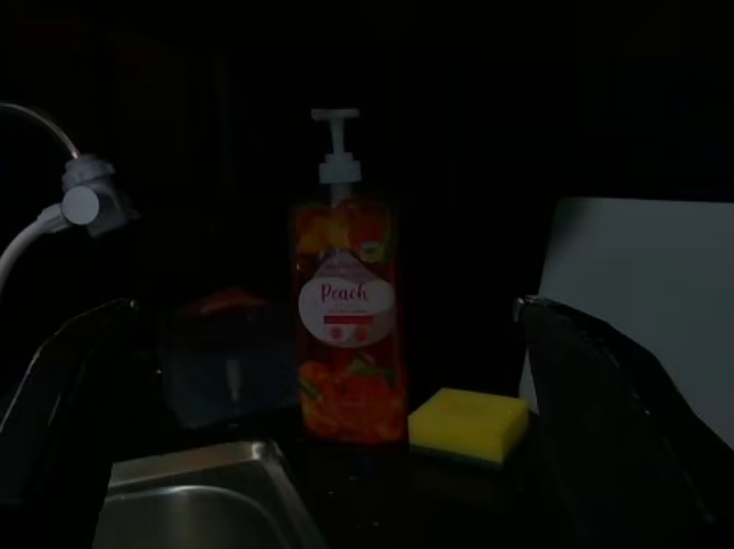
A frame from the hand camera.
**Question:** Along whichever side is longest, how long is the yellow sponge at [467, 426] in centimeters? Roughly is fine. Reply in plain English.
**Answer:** Estimated 9cm.

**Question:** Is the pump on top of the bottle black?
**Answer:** No, it's white.

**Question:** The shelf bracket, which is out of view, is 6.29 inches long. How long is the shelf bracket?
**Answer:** The shelf bracket is 6.29 inches long.

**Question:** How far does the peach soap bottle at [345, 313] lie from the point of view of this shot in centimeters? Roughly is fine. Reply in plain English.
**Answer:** I'd say 49cm.

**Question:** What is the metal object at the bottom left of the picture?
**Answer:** A sink.

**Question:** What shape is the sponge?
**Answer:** The sponge is a rectangular block.

